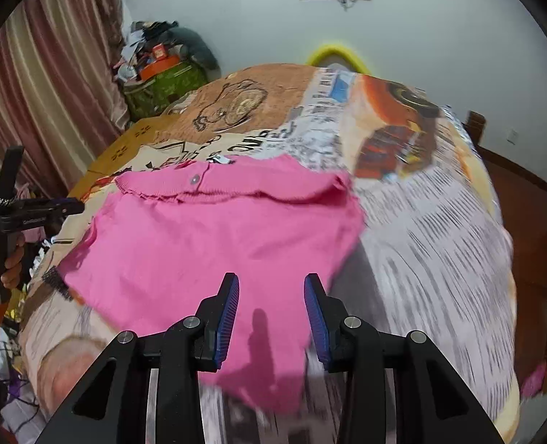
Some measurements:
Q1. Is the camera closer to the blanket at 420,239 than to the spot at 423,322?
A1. No.

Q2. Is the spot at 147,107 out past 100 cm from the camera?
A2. Yes.

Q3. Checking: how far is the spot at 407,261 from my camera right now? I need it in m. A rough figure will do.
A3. 0.16 m.

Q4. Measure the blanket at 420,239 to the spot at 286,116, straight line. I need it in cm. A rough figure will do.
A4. 36 cm.

